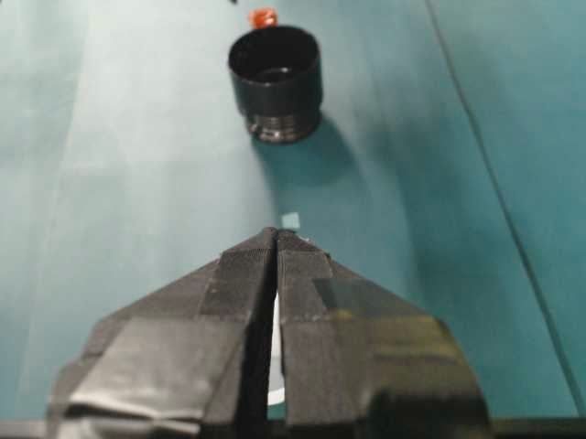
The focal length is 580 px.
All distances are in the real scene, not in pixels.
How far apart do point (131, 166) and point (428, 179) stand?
9.45 inches

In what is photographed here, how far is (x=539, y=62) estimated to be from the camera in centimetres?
50.0

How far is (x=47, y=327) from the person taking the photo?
39.1cm

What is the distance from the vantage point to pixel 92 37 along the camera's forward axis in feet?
1.906

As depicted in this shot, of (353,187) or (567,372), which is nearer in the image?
(567,372)

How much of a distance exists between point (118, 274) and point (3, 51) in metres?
0.331

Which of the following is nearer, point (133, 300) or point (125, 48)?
point (133, 300)

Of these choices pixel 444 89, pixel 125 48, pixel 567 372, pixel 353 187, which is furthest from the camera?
pixel 125 48

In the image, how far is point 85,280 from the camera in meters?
0.411

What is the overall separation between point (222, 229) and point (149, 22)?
0.950 ft

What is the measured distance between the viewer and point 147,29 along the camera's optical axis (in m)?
0.580

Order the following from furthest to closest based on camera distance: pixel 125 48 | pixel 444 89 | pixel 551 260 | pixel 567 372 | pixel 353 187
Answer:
pixel 125 48
pixel 444 89
pixel 353 187
pixel 551 260
pixel 567 372

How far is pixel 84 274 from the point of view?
1.356ft

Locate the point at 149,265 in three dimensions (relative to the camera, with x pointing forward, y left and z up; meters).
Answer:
(0.413, 0.112, -0.014)

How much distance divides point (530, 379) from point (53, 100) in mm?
469

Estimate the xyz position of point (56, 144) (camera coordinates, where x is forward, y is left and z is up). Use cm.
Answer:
(49.6, 21.7, 9.0)

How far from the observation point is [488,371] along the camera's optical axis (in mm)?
345

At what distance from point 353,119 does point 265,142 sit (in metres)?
0.077

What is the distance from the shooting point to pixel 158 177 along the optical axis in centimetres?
46.1

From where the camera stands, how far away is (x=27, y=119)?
51.8 centimetres

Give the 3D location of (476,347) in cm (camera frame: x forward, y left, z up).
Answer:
(35.5, -10.7, -6.3)

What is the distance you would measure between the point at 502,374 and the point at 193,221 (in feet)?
0.791

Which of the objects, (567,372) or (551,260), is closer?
(567,372)
